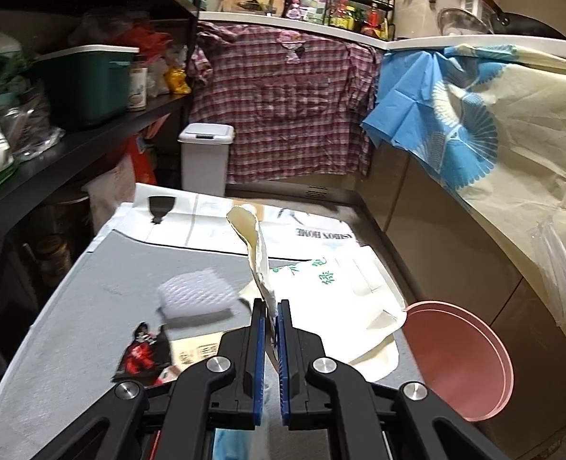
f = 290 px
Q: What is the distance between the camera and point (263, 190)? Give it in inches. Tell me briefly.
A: In camera coordinates, point (263, 190) has a depth of 54.6 in.
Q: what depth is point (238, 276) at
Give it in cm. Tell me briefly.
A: Point (238, 276) appears at a camera distance of 41.6 cm.
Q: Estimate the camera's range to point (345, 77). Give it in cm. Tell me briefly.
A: The camera is separated from point (345, 77) by 110.1 cm.
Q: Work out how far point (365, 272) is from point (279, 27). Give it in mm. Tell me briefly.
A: The distance separating point (365, 272) and point (279, 27) is roughly 1170 mm.
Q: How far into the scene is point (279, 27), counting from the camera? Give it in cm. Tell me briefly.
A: The estimated depth of point (279, 27) from the camera is 99.3 cm.
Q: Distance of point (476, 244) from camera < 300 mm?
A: no
